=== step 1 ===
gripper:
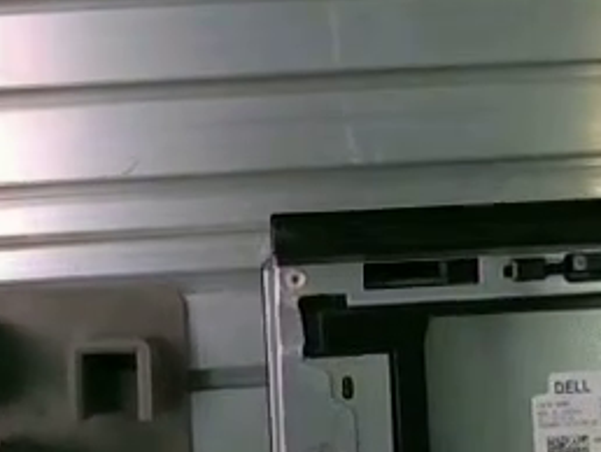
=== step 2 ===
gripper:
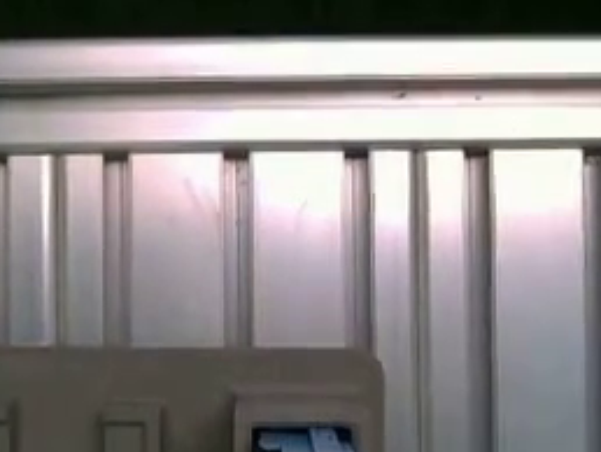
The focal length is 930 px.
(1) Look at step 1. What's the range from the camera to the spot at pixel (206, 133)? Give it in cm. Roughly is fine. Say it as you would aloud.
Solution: thirty-eight centimetres
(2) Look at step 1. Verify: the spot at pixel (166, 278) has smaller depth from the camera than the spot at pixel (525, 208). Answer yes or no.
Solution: no
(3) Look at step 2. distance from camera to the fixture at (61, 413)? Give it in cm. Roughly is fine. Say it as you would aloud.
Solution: twenty-nine centimetres
